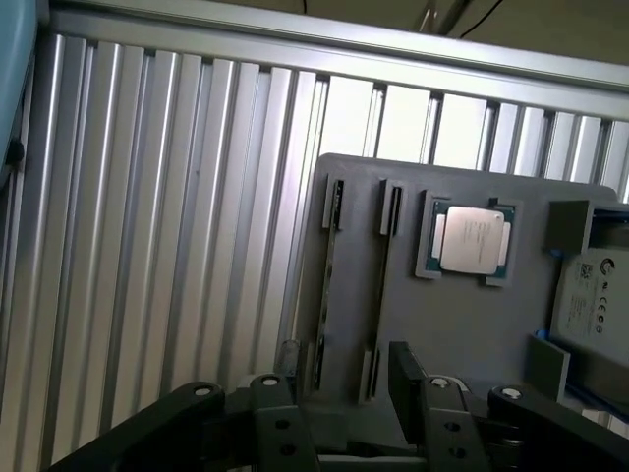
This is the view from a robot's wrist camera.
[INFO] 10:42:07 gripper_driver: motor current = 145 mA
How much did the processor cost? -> I can't tell that from the image.
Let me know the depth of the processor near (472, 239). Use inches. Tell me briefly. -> Around 9.8 in.
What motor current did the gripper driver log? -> 145 mA
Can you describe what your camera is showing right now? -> I see a grey fixture holding computer parts, including a square processor, two thin upright modules and a boxy silver drive, with black gripper fingers at the bottom of the view.
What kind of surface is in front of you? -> It is a ridged, silver metal surface.
